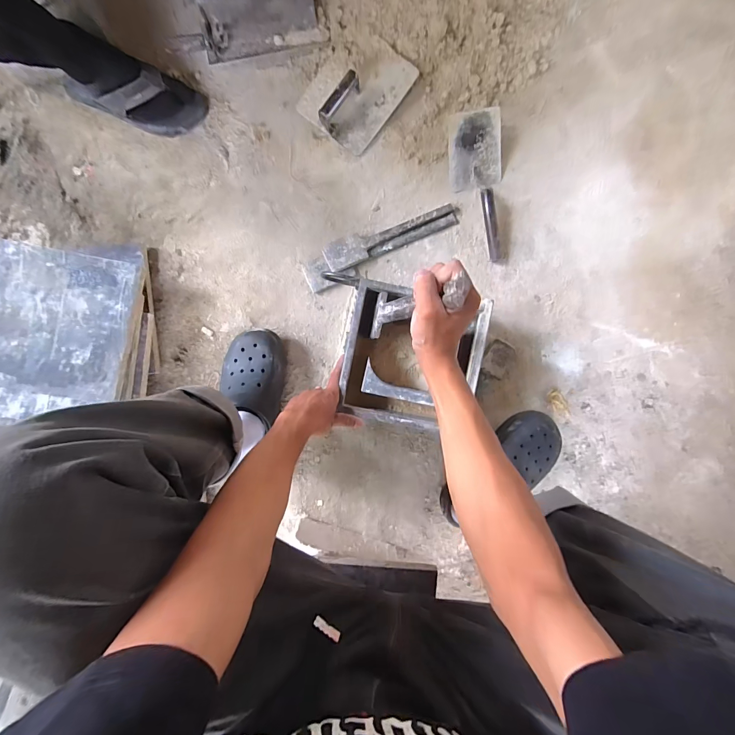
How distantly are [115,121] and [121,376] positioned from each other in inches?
21.13

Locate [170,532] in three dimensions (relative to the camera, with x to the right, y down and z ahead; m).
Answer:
(-0.153, 0.128, 0.276)

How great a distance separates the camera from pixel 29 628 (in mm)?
204

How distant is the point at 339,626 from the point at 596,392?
65.1 cm

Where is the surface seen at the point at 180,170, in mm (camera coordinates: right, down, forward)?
(-383, -403, 726)

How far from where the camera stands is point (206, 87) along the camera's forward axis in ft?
2.402

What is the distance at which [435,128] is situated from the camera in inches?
28.98

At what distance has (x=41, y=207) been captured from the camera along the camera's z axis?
729 mm

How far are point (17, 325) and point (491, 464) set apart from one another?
0.798 m

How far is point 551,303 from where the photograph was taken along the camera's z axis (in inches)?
28.54

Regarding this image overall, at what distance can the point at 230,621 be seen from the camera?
247 mm

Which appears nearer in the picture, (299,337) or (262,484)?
(262,484)

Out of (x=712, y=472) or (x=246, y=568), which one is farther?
(x=712, y=472)

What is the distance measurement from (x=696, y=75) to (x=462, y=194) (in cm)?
54.2

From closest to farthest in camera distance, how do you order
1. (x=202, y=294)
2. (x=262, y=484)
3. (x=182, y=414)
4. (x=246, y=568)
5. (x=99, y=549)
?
(x=99, y=549) → (x=246, y=568) → (x=262, y=484) → (x=182, y=414) → (x=202, y=294)

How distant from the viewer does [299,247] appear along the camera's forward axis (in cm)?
72.2

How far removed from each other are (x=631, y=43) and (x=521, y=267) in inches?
21.53

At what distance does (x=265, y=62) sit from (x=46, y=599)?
3.070 ft

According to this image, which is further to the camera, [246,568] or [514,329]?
[514,329]

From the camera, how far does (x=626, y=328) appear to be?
72.4 centimetres

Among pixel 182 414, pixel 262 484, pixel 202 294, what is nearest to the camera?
pixel 262 484

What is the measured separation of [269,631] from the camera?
356mm

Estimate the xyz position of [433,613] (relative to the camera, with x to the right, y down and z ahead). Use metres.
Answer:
(0.075, 0.280, 0.405)
